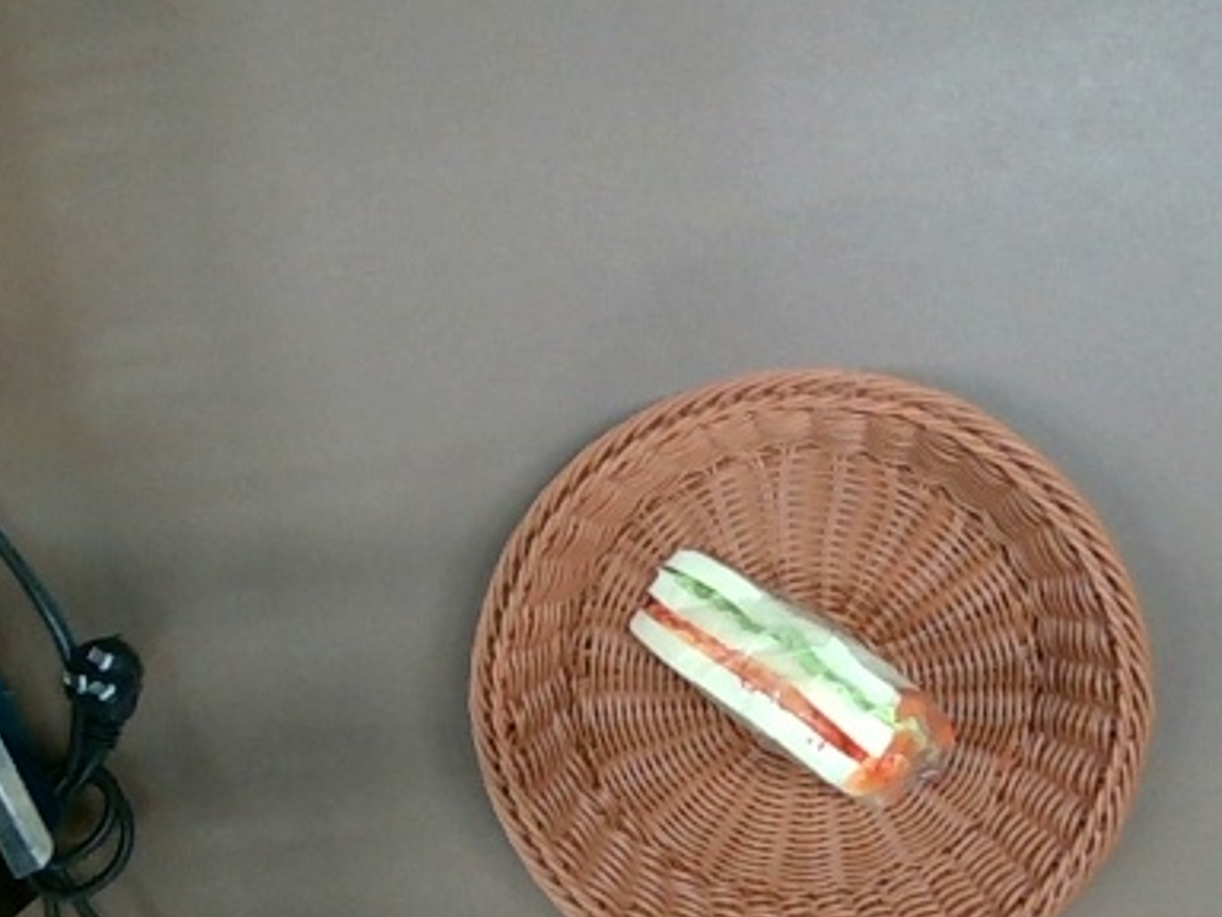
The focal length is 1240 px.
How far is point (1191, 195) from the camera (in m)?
0.53
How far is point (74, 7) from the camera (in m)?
0.56
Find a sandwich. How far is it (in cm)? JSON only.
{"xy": [790, 673], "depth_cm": 49.2}
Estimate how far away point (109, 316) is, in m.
0.59
